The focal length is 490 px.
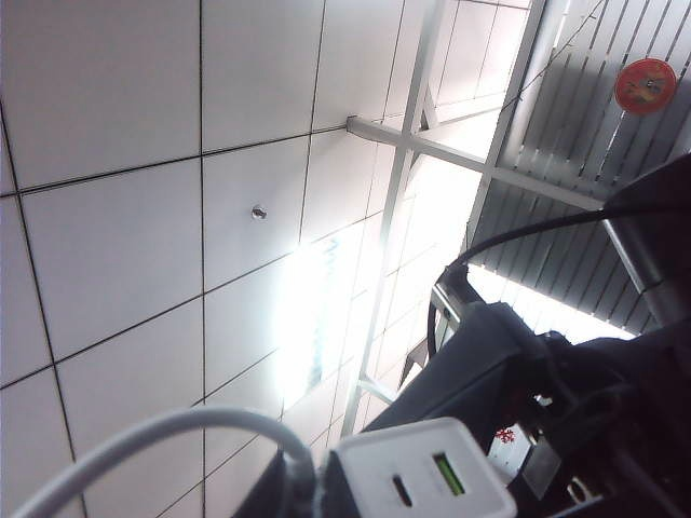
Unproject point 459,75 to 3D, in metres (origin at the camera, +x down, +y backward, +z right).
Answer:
(-1.101, -2.916, 0.619)

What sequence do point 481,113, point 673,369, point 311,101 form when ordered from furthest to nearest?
point 481,113 → point 311,101 → point 673,369

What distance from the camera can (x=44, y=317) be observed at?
4.733 ft

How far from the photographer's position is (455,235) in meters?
3.596

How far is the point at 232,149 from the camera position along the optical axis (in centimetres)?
176.6

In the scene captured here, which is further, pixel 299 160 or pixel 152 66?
pixel 299 160

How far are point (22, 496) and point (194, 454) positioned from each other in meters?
0.814

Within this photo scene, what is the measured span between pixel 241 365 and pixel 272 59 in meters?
1.390

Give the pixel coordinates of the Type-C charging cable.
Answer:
(154, 428)

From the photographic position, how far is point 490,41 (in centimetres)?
306.3

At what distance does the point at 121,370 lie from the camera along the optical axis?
5.784 ft

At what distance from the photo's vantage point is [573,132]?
1.734 metres

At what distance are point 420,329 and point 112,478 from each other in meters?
2.561

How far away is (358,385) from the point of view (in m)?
2.791

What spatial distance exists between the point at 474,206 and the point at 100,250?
138.8cm

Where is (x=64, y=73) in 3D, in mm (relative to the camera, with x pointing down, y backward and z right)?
(-462, -1217, -719)

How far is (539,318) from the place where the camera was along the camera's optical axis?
2.018 m

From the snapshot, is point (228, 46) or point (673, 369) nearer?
point (673, 369)
